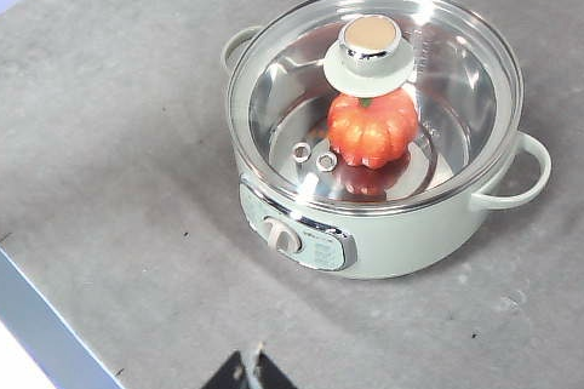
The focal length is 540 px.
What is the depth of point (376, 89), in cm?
41.8
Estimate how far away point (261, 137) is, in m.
0.51
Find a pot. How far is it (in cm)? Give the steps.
Location: (384, 233)
Opposite edges: (239, 177), (524, 81)
Size in the image = sqrt((524 - 239)^2 + (177 - 81)^2) = 301 px
True size ≈ 23.6 cm
Distance from the camera = focal length * true size / size in the image = 540 * 23.6 / 301 = 42.3 cm
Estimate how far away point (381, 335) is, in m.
0.50
